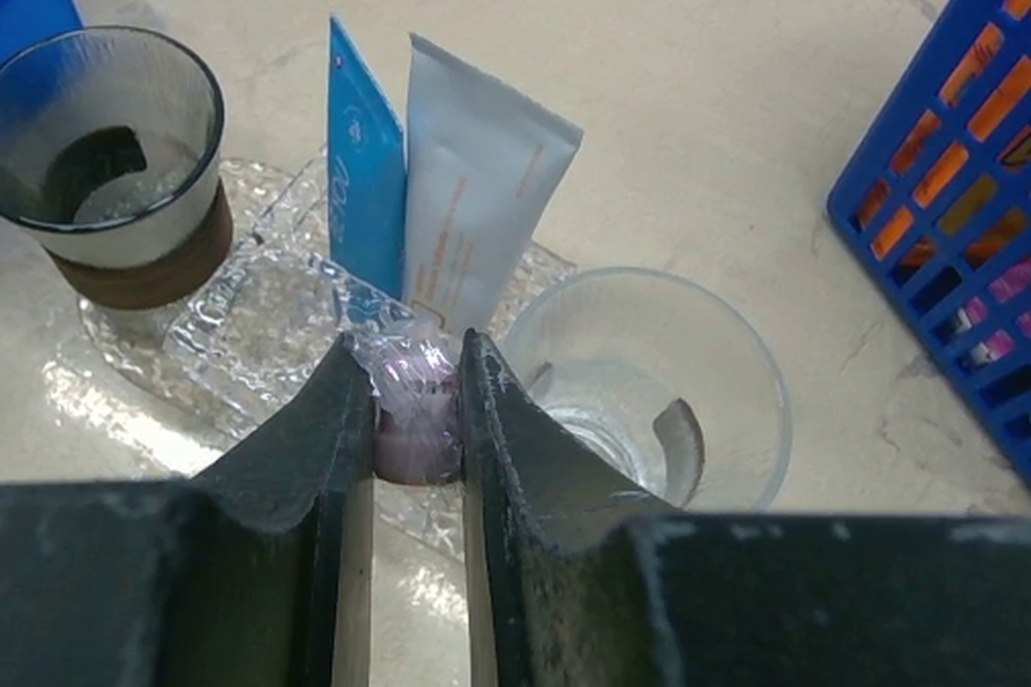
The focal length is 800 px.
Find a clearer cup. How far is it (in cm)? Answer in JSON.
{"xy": [630, 355], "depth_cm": 26.9}
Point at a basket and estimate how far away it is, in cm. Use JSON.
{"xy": [948, 196], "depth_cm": 30.9}
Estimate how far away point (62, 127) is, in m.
0.291
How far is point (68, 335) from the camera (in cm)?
33.9
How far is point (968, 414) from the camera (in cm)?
34.4
